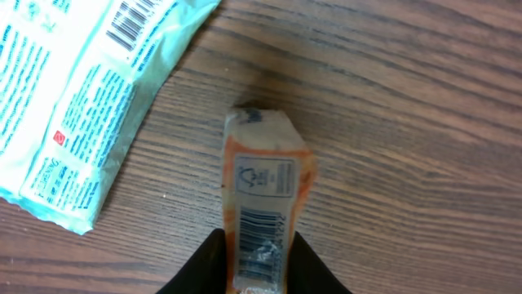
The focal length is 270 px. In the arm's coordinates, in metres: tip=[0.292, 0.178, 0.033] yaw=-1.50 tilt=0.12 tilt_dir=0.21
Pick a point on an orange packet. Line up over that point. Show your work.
Orange packet: at (269, 159)
Going straight down, the gripper lands at: (258, 243)
Offset right in the image ≈ 0.003 m
Offset up in the image ≈ 0.037 m
Image right, in the arm's axes = (cos(yaw), sin(yaw)) = (cos(-1.50), sin(-1.50)) = (0.071, -0.997)
Image up, in the arm's axes = (-sin(yaw), cos(yaw)) = (0.997, 0.071)
Move = offset right · image right + offset up · image up = 0.003 · (0.071, -0.997) + 0.037 · (0.997, 0.071) = (0.037, 0.000) m
New position = tip + move = (0.292, 0.178) + (0.037, 0.000) = (0.329, 0.178) m
Length of the move = √(0.037² + 0.000²) = 0.037 m
Lined up before moving (within 0.02 m)? 0.037 ≥ 0.02, so no
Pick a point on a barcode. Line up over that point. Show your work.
Barcode: at (262, 224)
Going straight down, the gripper lands at: (258, 243)
Offset right in the image ≈ 0.001 m
Offset up in the image ≈ 0.018 m
Image right, in the arm's axes = (cos(yaw), sin(yaw)) = (cos(-1.50), sin(-1.50)) = (0.071, -0.997)
Image up, in the arm's axes = (-sin(yaw), cos(yaw)) = (0.997, 0.071)
Move = offset right · image right + offset up · image up = 0.001 · (0.071, -0.997) + 0.018 · (0.997, 0.071) = (0.018, 0.000) m
New position = tip + move = (0.292, 0.178) + (0.018, 0.000) = (0.310, 0.178) m
Length of the move = √(0.018² + 0.000²) = 0.018 m
Lined up before moving (within 0.02 m)? 0.018 < 0.02, so yes
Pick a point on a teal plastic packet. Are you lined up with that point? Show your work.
Teal plastic packet: at (91, 51)
Going straight down, the gripper lands at: (258, 243)
Offset right in the image ≈ -0.064 m
Offset up in the image ≈ 0.066 m
Image right, in the arm's axes = (cos(yaw), sin(yaw)) = (cos(-1.50), sin(-1.50)) = (0.071, -0.997)
Image up, in the arm's axes = (-sin(yaw), cos(yaw)) = (0.997, 0.071)
Move = offset right · image right + offset up · image up = -0.064 · (0.071, -0.997) + 0.066 · (0.997, 0.071) = (0.061, 0.068) m
New position = tip + move = (0.292, 0.178) + (0.061, 0.068) = (0.353, 0.246) m
Length of the move = √(0.061² + 0.068²) = 0.091 m
Lined up (within 0.02 m)? 0.091 ≥ 0.02, so no
